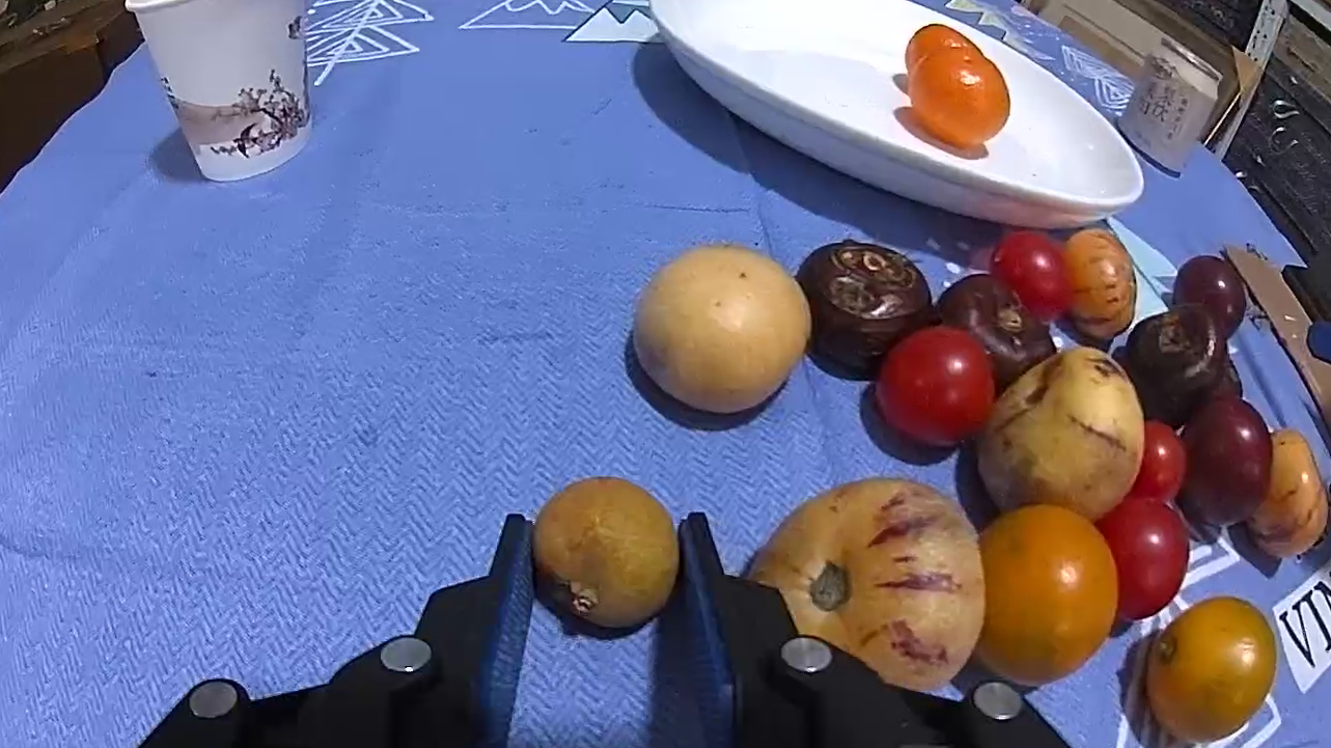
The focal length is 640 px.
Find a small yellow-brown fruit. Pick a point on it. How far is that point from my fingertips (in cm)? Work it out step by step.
Where the fingertips would meet: pixel (602, 545), depth: about 13.1 cm
Small yellow-brown fruit: pixel (604, 545), depth: about 10.7 cm
Ahead = object depth - fingertip depth = 10.7 - 13.1 = -2.4 cm
Right of the fingertips: about 0.0 cm
Down from the fingertips: about -0.6 cm
Total distance = sqrt(ahead^2 + right^2 + down^2) = sqrt((-2.4)^2 + 0.0^2 + (-0.6)^2) = 2.5 cm
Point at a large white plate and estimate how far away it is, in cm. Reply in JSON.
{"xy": [800, 53], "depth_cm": 30.1}
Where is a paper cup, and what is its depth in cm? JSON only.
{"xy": [218, 20], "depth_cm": 16.1}
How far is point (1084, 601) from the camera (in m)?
0.091
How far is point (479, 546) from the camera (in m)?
0.129
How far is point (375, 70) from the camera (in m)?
0.278
